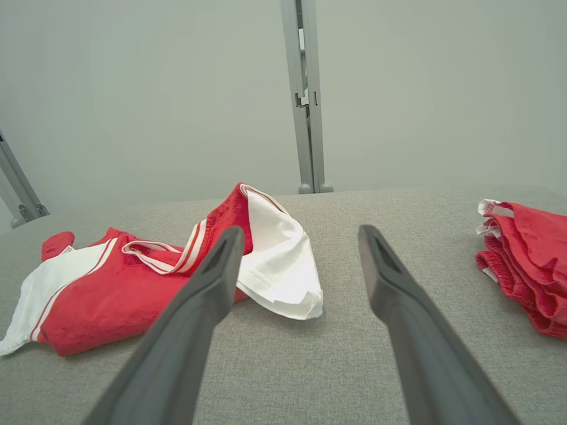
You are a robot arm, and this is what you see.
Ranking the spot at (399, 280) and the garment near (149, 283) by distance from the camera, which comes out farther?
Answer: It would be the garment near (149, 283).
The spot at (116, 68) or the spot at (190, 249), which one's closer?
Answer: The spot at (190, 249) is closer to the camera.
How do the spot at (7, 216) and the spot at (67, 25) compare, which is closer to the camera?
Answer: The nearer one is the spot at (67, 25).
Give me the range from the camera to the spot at (512, 236).
Answer: About 273 millimeters from the camera.
